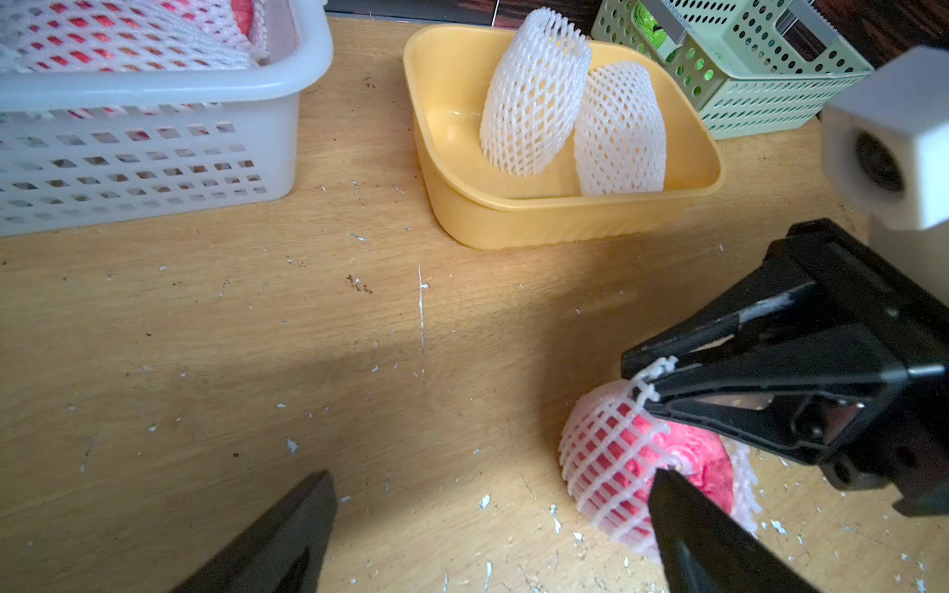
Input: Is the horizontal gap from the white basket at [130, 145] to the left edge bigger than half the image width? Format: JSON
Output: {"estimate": "no"}
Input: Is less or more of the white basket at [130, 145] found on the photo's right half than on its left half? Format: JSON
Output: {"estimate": "less"}
